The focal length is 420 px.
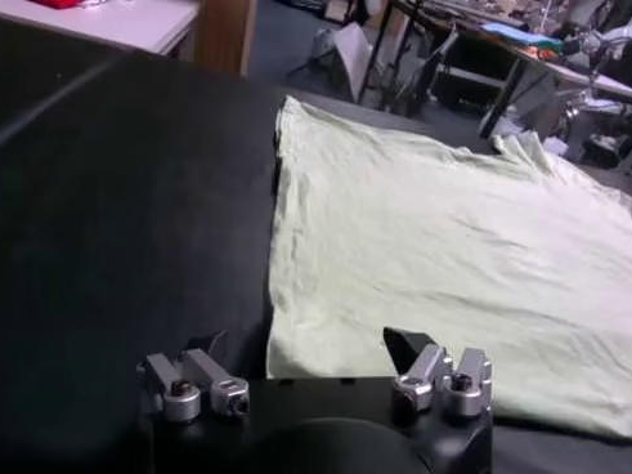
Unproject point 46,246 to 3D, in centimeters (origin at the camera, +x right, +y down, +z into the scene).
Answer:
(-18.1, 0.6, 27.2)

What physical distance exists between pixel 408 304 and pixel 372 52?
3224 millimetres

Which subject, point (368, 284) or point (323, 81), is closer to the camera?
point (368, 284)

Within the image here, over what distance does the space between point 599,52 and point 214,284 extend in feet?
9.21

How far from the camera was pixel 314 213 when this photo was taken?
392mm

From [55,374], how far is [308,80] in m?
3.44

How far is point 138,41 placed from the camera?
2.190 ft

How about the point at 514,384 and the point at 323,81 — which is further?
the point at 323,81

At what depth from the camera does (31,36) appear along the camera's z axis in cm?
54.3

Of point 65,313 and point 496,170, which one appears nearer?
point 65,313

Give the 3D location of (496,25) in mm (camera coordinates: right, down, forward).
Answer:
(852, -1004, 2048)

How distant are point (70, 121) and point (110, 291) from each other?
23.8 cm

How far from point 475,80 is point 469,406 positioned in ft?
13.58

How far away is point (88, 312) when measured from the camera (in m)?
0.24

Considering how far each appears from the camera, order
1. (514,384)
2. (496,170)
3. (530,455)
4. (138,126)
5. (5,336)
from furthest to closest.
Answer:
(496,170)
(138,126)
(514,384)
(530,455)
(5,336)

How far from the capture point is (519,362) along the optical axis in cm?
30.9

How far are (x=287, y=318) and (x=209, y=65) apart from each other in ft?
3.45

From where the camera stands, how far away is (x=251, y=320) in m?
0.28

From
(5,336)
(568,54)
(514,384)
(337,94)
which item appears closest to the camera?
(5,336)

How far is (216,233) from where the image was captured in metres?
0.33

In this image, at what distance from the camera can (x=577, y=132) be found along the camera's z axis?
3124 mm

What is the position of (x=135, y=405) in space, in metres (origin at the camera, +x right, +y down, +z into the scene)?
(-0.092, 0.086, 0.210)

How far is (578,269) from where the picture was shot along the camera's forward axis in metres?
0.44
